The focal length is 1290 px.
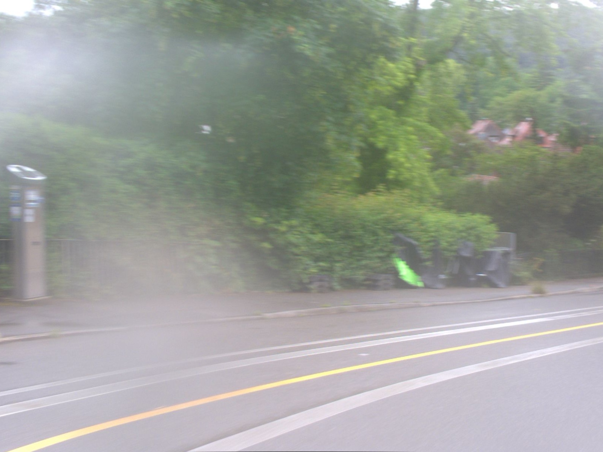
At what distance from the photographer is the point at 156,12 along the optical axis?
21.7 metres

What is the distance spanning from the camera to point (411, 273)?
90.8ft

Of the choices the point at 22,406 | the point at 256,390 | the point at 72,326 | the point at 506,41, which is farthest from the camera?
the point at 506,41

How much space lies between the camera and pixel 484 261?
31.1m

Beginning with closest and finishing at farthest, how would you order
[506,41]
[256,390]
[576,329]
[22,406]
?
[22,406], [256,390], [576,329], [506,41]

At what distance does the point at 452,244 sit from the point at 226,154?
9.17 m

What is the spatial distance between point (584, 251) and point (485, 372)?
29.4 meters

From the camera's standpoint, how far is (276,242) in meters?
22.8

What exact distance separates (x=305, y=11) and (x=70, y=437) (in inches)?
695

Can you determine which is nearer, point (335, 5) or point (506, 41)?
point (335, 5)

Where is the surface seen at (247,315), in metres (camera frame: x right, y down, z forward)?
(-0.75, 1.24, 17.92)

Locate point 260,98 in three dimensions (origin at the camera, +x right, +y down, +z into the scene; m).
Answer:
(-0.67, -2.10, 21.35)

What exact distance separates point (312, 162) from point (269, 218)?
7.97 feet

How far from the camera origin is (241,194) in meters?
21.9

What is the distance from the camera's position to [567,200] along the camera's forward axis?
38.3 metres

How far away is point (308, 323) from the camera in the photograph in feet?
57.6

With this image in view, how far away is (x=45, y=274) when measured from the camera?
666 inches

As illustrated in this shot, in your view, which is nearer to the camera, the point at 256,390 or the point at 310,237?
the point at 256,390

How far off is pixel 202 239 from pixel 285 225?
7.94ft

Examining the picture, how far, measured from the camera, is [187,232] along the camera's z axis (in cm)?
2116

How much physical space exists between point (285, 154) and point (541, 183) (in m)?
17.3

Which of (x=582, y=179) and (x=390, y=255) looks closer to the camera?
(x=390, y=255)

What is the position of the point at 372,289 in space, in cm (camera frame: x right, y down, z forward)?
(142, 126, 2585)
